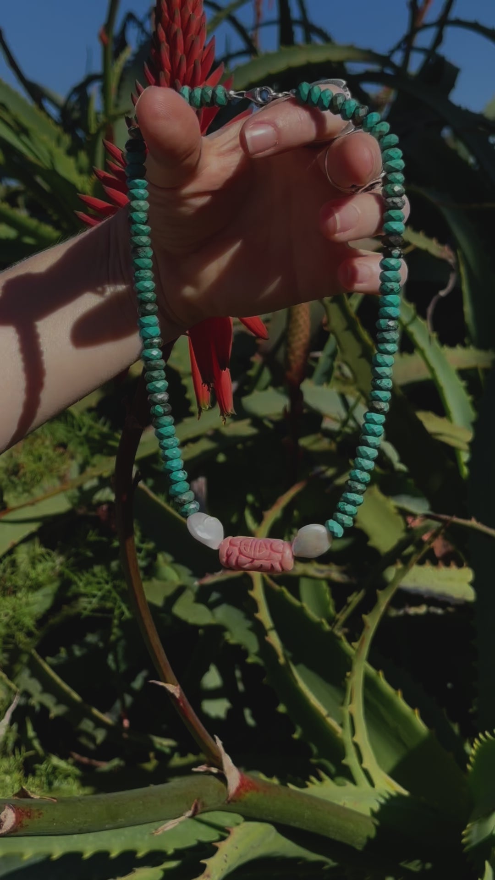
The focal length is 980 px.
Need depth of the pink carved bead at 256,554 from the camera.
37.0 cm
Need depth of the silver ring at 352,186 from the camera.
36.8 cm
Need depth of the beaded necklace at 382,358 from the camera.
38.0 cm
Need depth of the surface at 2,349 from the camera.
41.0 cm
Need depth of the surface at 307,649 from the camera.
54.7 cm
Need depth of the surface at 53,328 from the camera.
41.5 cm
camera to the surface at 373,203 distance pls
37.3 cm
Judging from the image, how far is the silver ring at 352,186 from the pink carved bead at 256,554?
14.3 cm
